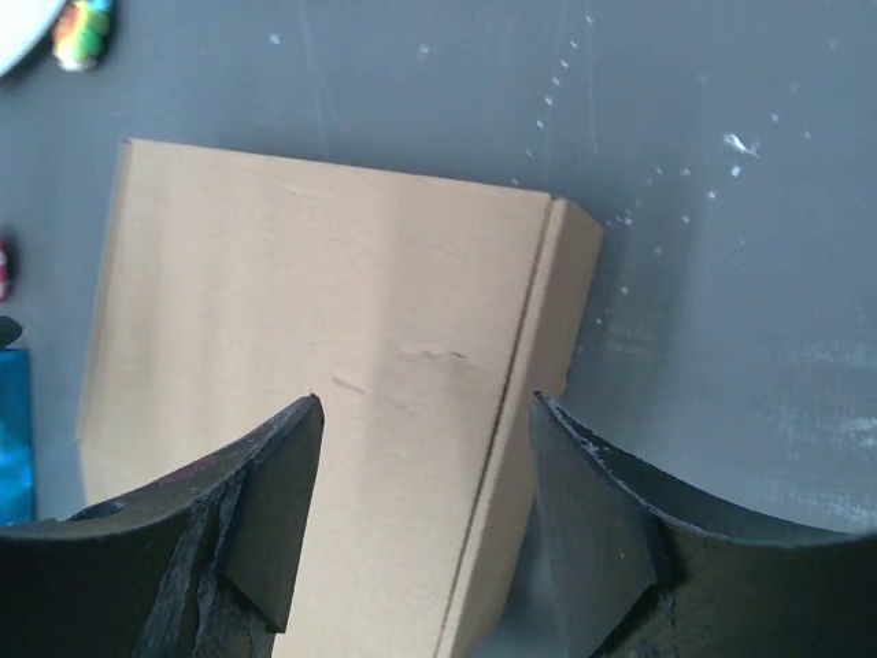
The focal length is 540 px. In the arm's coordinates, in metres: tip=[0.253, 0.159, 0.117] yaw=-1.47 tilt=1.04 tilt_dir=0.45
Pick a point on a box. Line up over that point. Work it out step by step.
Box: at (418, 300)
Going straight down, the gripper lands at: (490, 399)
Gap right in the image: about -0.029 m
Gap up in the image: about 0.036 m
Image right, in the arm's axes = (cos(yaw), sin(yaw)) = (cos(-1.47), sin(-1.47)) = (0.101, -0.995)
Image up, in the arm's axes = (-sin(yaw), cos(yaw)) = (0.995, 0.101)
Move = gap right * image right + gap up * image up = -0.029 * (0.101, -0.995) + 0.036 * (0.995, 0.101) = (0.033, 0.032) m
Goal = tip + move = (0.253, 0.159) + (0.033, 0.032) = (0.286, 0.191) m
Length of the move = sqrt(0.033^2 + 0.032^2) = 0.046 m
Lined up before the move (within 0.02 m)? 0.046 >= 0.02, so no
